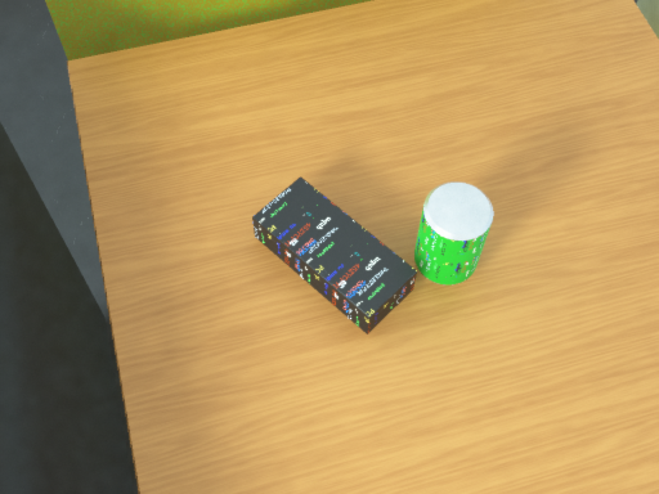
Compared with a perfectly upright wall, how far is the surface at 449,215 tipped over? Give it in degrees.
90

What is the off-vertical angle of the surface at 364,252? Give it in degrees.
90

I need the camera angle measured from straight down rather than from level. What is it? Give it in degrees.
30

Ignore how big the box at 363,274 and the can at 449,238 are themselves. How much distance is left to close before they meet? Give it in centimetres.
2.0

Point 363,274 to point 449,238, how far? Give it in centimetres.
10.6

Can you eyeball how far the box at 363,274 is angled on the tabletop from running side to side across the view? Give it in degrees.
44

